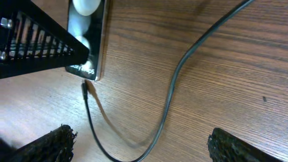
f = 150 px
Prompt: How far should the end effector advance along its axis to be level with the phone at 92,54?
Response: The phone at 92,54: 13.1 cm.

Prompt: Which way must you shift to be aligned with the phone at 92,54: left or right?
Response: Going by the photo, left.

